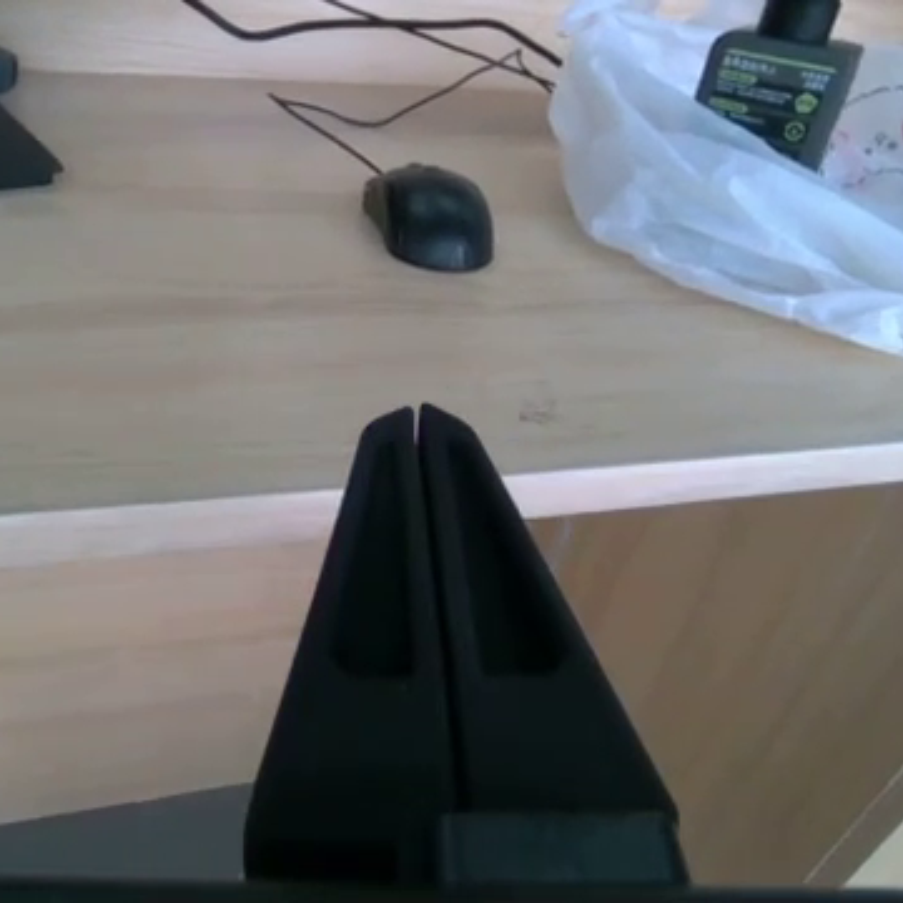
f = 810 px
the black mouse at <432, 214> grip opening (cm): 5.8
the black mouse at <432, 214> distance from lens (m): 0.376
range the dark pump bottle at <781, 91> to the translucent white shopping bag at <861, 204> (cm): 9.3
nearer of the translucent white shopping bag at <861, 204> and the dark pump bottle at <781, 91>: translucent white shopping bag
